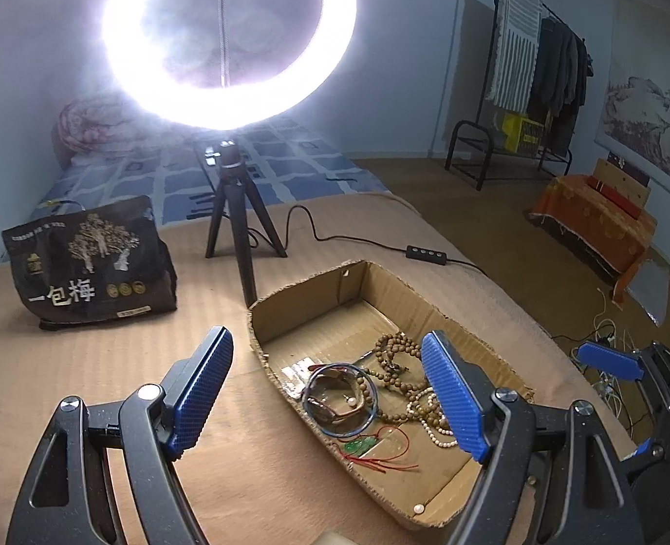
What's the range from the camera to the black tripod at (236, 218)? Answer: Along the camera's viewing axis, the black tripod at (236, 218) is 0.337 m out.
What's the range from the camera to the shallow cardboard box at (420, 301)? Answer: Along the camera's viewing axis, the shallow cardboard box at (420, 301) is 0.324 m out.
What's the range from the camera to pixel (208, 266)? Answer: Along the camera's viewing axis, pixel (208, 266) is 0.422 m out.
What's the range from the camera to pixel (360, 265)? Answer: Along the camera's viewing axis, pixel (360, 265) is 0.362 m out.
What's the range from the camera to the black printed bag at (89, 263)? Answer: Along the camera's viewing axis, the black printed bag at (89, 263) is 0.271 m out.
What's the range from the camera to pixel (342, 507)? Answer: Along the camera's viewing axis, pixel (342, 507) is 0.201 m out.
